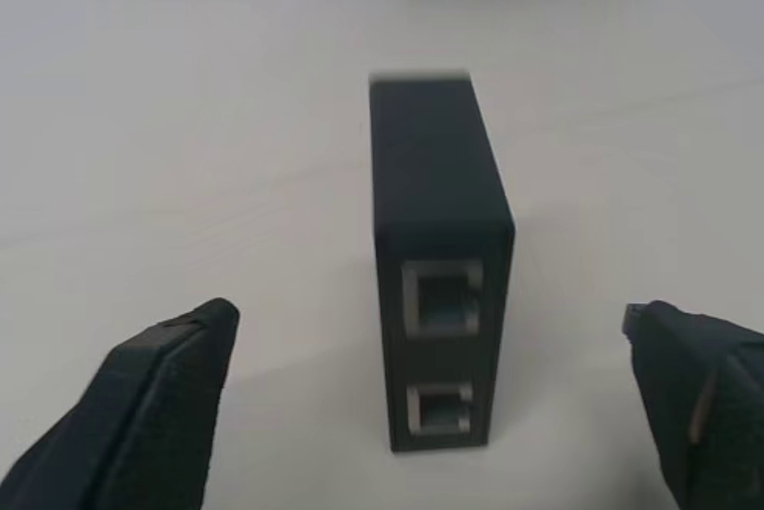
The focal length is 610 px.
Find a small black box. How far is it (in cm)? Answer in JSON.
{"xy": [436, 208], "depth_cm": 8.7}
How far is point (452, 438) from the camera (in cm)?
11.1
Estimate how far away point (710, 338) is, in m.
0.077
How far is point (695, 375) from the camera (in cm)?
7.6
